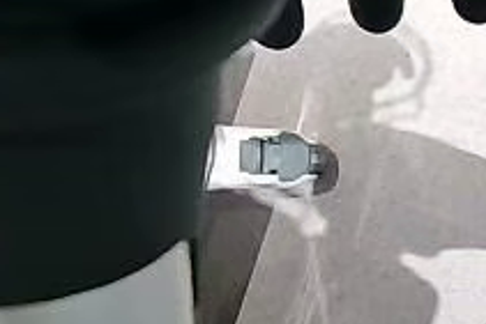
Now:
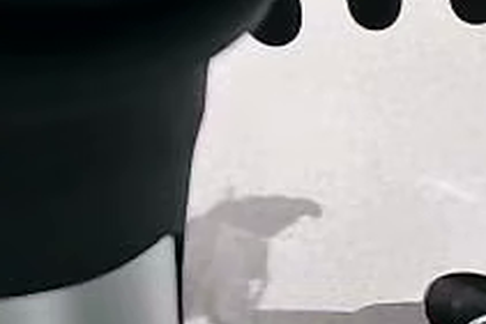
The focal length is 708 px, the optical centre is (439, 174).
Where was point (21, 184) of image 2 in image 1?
on the gripper
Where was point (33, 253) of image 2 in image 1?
on the gripper
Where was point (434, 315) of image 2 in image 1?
out of view
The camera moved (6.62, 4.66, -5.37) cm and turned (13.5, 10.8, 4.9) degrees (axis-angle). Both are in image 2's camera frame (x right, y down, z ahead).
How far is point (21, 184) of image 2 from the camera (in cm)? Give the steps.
Same point in image 1: it moves with the camera, so can't triangulate
Depth ~ 5.4 cm
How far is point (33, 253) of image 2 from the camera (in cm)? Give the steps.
Same point in image 1: it moves with the camera, so can't triangulate
Depth ~ 5.7 cm
